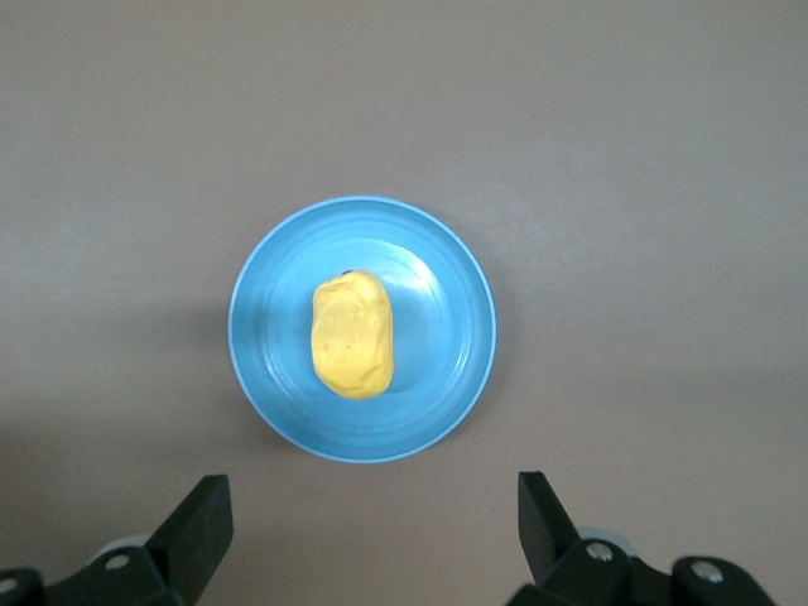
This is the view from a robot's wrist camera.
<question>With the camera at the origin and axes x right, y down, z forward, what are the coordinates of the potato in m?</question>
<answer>(-0.036, 0.019, 0.330)</answer>
